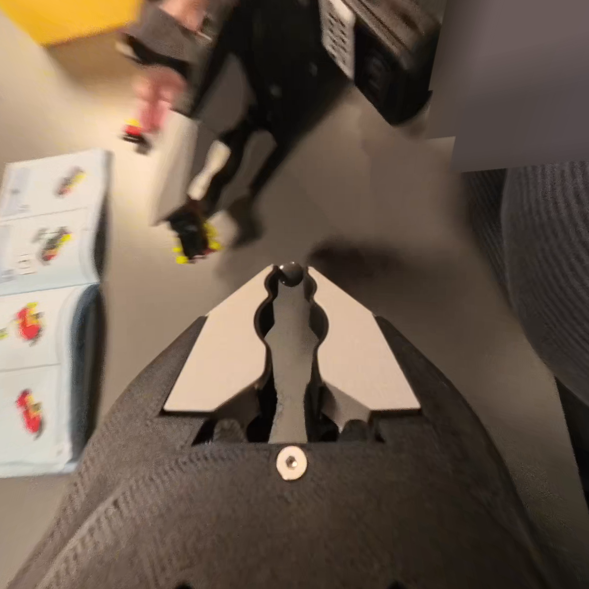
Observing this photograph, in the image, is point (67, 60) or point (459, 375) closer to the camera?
point (459, 375)

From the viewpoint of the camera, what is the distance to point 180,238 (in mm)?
156

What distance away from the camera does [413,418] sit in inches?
2.47

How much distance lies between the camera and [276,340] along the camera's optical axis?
180 millimetres

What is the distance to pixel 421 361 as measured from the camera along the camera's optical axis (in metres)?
0.08

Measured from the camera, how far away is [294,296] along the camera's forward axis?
0.19 metres

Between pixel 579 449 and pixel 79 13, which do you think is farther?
pixel 79 13

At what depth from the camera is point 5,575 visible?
0.528 ft

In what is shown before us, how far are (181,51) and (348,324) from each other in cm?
15.2

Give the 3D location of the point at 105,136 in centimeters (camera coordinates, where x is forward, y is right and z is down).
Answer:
(23.6, -18.1, -15.1)

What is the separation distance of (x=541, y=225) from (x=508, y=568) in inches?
5.30

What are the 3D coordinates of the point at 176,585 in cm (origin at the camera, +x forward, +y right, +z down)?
(3.6, -1.7, 4.3)

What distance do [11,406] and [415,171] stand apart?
0.35 metres

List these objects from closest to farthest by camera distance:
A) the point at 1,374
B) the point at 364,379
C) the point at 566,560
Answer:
the point at 364,379
the point at 566,560
the point at 1,374

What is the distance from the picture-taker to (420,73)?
4.72 inches

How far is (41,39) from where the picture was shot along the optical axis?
264mm

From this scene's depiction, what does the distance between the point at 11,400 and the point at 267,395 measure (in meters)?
0.22

